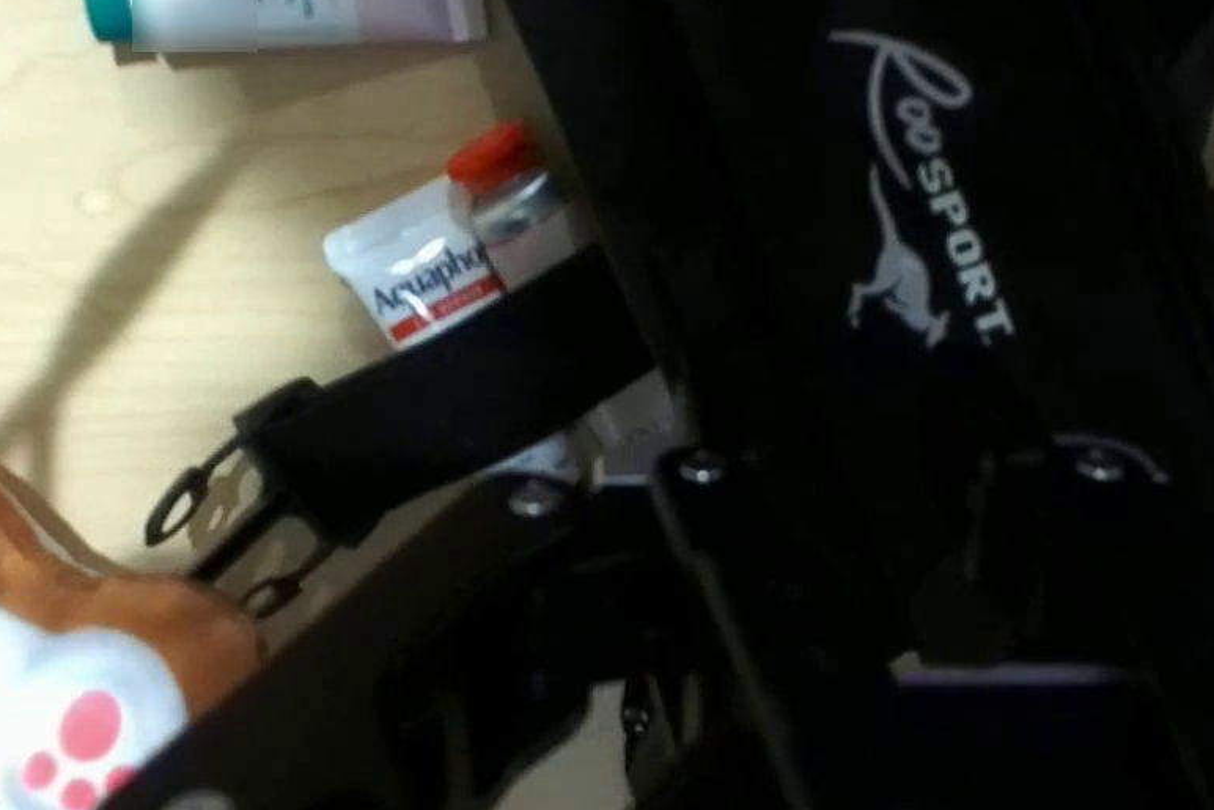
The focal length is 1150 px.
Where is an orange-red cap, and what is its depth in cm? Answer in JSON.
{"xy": [502, 154], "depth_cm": 20.8}
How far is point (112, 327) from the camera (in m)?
0.226
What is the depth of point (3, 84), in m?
0.216
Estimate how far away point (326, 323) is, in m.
0.227
